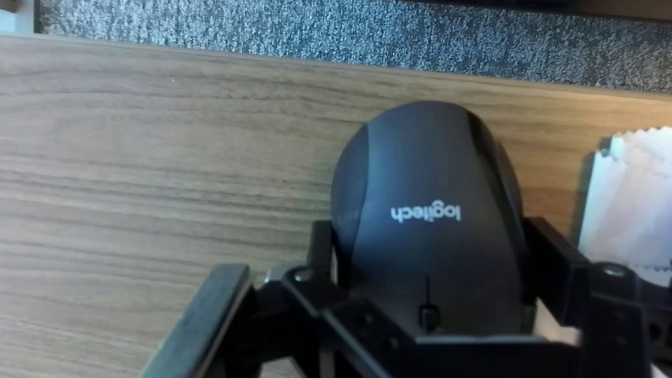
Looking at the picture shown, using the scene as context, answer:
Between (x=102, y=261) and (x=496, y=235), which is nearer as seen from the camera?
(x=496, y=235)

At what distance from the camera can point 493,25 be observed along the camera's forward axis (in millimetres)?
845

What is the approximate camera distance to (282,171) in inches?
7.76

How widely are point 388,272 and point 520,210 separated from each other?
0.161ft

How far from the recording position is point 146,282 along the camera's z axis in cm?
21.8

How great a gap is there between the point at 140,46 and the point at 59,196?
0.086 m

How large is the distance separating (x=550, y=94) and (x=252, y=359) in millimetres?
145

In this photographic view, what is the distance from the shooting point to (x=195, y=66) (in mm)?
200

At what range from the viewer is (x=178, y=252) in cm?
21.2

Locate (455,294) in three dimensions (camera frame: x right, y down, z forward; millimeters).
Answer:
(34, 30, 124)

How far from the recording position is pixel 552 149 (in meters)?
0.172

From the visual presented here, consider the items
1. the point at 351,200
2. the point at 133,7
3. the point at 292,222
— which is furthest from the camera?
the point at 133,7

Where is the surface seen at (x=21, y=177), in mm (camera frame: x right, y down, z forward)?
(-157, -6, 226)

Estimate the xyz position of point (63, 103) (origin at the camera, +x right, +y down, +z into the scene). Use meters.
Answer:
(-0.131, -0.041, 0.216)

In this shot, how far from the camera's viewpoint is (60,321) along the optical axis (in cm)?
23.0

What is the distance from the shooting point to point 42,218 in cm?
22.6

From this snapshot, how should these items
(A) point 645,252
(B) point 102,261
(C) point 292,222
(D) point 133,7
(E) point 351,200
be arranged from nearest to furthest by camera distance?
(E) point 351,200 < (A) point 645,252 < (C) point 292,222 < (B) point 102,261 < (D) point 133,7

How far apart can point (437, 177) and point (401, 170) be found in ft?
0.036

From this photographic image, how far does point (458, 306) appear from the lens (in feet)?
0.409

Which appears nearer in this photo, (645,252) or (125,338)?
(645,252)

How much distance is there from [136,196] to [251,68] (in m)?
0.083

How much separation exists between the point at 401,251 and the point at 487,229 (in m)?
0.026

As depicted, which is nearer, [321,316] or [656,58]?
[321,316]
